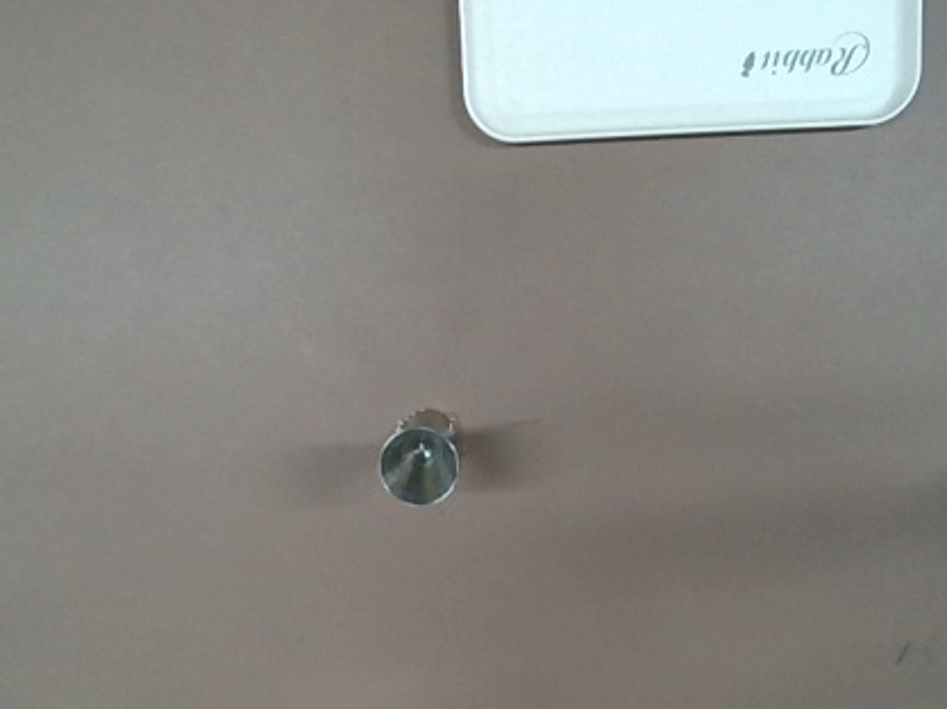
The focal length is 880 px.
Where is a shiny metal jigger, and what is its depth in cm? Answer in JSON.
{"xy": [421, 451], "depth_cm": 60.0}
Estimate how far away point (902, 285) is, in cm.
61.9
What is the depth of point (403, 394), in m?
0.630
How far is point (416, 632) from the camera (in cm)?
65.7
